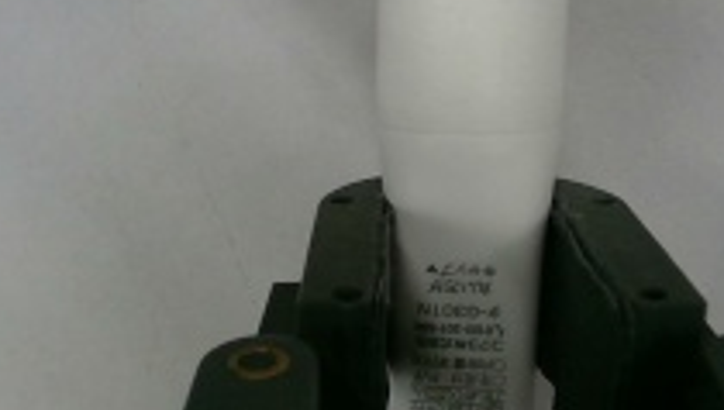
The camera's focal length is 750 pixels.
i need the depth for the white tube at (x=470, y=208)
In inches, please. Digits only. 3.2
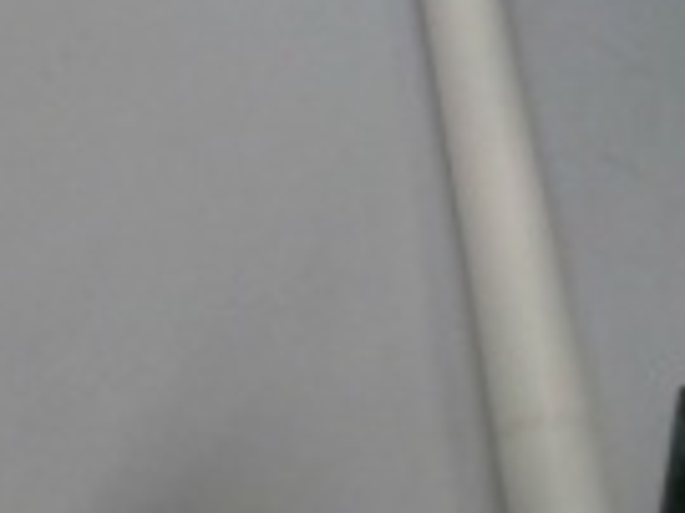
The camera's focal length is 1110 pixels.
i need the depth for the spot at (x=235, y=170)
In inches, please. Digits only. 6.9
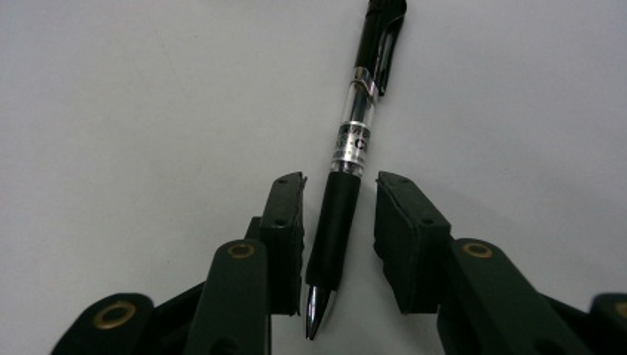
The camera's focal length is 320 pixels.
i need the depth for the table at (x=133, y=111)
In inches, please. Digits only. 5.5
